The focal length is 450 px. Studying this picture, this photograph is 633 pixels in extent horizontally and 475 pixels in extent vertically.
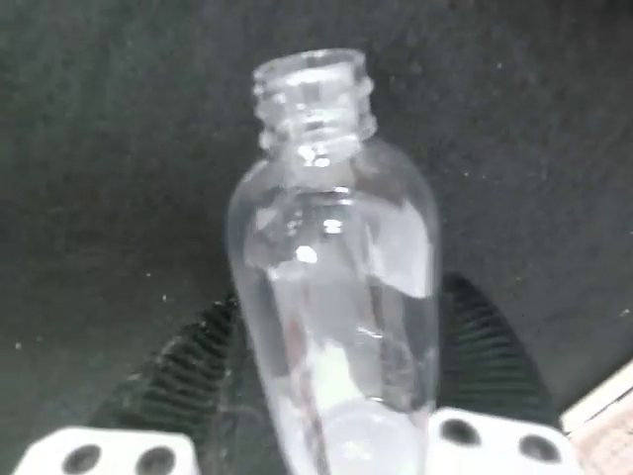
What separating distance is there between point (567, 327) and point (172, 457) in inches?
4.93

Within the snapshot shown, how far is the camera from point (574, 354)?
150 millimetres

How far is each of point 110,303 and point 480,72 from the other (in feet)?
0.340

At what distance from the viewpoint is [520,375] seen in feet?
0.293

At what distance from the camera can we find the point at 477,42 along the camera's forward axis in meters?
0.095

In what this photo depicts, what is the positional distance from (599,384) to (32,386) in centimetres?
18.3

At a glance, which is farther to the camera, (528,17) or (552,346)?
(552,346)

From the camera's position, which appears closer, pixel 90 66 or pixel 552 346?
pixel 90 66

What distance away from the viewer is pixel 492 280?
0.425 ft

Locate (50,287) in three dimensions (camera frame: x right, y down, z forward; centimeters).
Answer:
(-6.3, 1.3, 11.0)

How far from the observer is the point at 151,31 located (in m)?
0.086

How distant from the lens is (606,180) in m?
0.117

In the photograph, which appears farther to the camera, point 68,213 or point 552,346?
point 552,346

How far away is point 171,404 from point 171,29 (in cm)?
7.2

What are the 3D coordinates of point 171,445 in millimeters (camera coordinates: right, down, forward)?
(-23, 35, 75)

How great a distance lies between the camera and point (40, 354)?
0.119m

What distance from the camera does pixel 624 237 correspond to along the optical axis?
0.420ft

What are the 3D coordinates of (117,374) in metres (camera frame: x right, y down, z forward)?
(-0.053, 0.039, 0.123)

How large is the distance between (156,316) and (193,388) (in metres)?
0.032

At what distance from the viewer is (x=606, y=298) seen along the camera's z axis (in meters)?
0.139

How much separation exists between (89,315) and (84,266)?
0.047 feet
